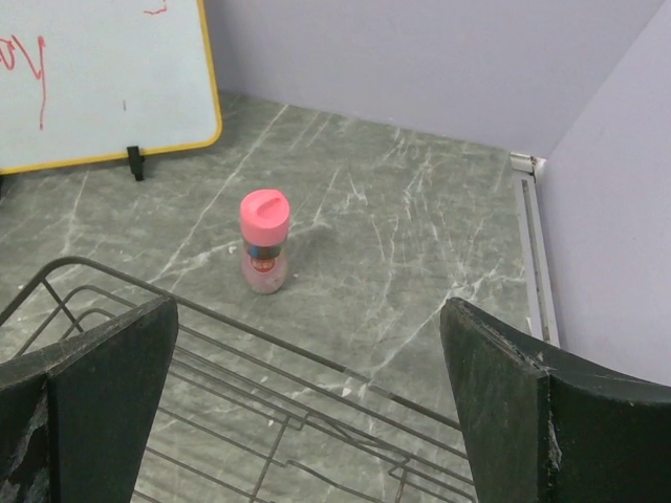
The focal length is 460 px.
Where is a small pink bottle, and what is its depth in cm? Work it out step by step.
Location: (263, 204)
Endpoints: (243, 241), (285, 241)
Size in pixels = 285 - 243 = 42 px
True size ≈ 3.6 cm
Distance from the camera = focal length · true size / size in pixels = 460 · 3.6 / 42 = 39.4 cm
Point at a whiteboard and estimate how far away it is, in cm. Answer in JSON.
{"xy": [22, 86], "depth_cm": 46.8}
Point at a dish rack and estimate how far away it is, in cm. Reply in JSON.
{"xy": [279, 429], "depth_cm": 40.6}
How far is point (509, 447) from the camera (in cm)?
9.4
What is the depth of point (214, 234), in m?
0.509
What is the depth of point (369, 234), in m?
0.538
